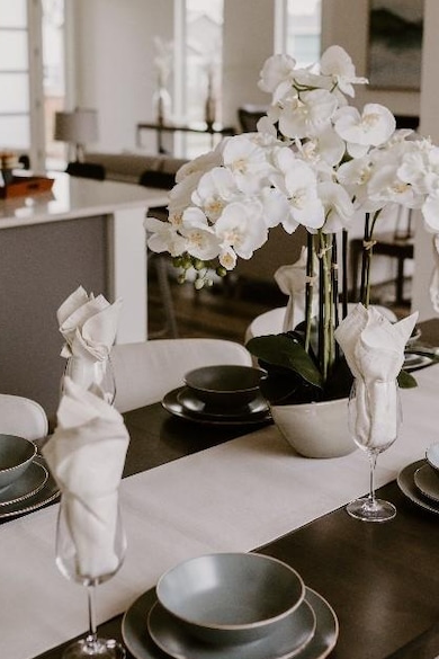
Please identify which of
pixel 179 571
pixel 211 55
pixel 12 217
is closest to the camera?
pixel 179 571

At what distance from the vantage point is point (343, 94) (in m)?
1.59

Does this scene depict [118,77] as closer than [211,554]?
No

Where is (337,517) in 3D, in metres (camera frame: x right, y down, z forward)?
(0.18, 0.28, 1.52)

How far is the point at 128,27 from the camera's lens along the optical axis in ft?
33.1

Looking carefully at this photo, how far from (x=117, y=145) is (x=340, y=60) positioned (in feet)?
30.0

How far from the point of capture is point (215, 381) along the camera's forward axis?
203cm

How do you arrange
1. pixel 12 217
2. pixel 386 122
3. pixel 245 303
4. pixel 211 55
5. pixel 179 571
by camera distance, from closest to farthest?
1. pixel 179 571
2. pixel 386 122
3. pixel 12 217
4. pixel 245 303
5. pixel 211 55

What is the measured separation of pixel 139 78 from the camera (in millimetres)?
10067

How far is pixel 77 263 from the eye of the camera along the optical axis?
157 inches

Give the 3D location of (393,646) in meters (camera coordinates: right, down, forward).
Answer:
(0.20, 0.37, 1.19)

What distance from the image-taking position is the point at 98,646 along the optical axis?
1186 mm

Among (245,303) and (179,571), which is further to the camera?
(245,303)

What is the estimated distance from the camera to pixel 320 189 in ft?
4.98

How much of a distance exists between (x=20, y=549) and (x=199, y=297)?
16.3 ft

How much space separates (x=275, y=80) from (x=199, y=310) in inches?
177

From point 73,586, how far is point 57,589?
23mm

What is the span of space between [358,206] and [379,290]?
4796mm

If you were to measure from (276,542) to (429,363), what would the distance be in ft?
3.07

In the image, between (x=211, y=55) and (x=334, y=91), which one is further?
(x=211, y=55)

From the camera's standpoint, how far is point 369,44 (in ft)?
25.1

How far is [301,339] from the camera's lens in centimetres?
175

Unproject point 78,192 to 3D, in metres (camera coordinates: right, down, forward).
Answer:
(-0.62, -0.61, 4.44)
